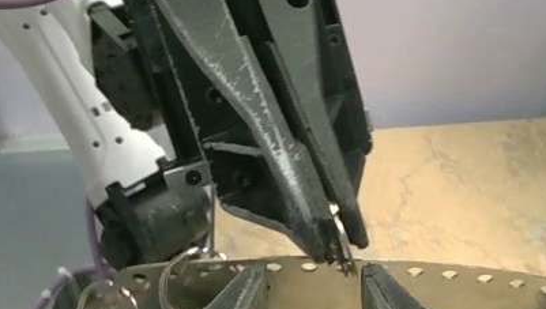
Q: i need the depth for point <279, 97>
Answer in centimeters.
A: 17.4
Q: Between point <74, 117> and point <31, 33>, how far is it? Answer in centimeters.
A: 7.2
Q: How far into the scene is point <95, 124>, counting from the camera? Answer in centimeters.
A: 48.7
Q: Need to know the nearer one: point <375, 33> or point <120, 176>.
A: point <120, 176>
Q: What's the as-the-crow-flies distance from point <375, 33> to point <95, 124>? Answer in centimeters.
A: 41.1
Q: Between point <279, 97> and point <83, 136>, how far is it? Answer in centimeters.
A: 34.9
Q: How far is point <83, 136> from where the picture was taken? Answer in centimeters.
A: 48.8
